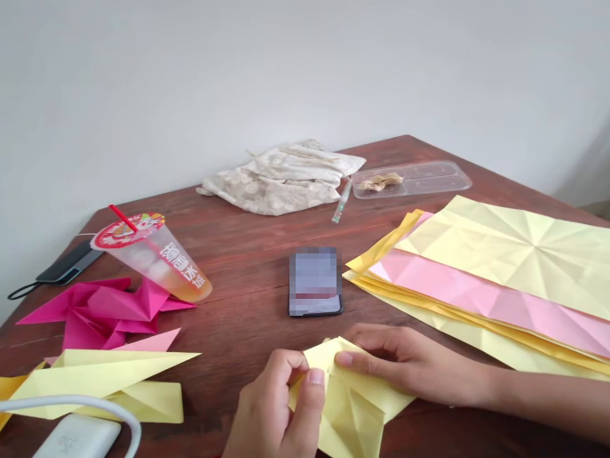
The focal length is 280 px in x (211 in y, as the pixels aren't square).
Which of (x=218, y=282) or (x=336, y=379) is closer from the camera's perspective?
(x=336, y=379)

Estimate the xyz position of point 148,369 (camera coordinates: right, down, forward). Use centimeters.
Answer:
(-17.9, 21.3, 28.9)

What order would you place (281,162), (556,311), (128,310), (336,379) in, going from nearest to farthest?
(336,379) < (556,311) < (128,310) < (281,162)

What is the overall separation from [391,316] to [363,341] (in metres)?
0.10

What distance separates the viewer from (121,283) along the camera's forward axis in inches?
16.84

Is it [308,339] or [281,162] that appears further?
[281,162]

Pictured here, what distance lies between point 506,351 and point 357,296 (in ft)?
0.56

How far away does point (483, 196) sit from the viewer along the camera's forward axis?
526mm

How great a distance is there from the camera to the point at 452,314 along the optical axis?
1.037 feet

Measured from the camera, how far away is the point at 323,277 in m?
0.39

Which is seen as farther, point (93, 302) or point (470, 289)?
point (93, 302)

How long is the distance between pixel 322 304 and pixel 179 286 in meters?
0.21

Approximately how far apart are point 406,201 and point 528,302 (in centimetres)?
30.0

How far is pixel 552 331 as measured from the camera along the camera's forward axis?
279 millimetres

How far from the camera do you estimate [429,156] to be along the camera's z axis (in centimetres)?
69.6

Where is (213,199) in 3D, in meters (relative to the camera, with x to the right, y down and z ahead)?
(-0.236, -0.097, 0.714)

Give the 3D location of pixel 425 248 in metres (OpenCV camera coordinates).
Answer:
(0.171, 0.039, 0.402)

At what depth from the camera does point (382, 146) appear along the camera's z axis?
0.80 m

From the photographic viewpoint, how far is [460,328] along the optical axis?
30.4 centimetres

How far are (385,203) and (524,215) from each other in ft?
0.70

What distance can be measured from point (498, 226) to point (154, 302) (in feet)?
1.70

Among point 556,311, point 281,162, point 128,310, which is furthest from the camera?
point 281,162

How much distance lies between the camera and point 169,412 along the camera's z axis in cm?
23.7
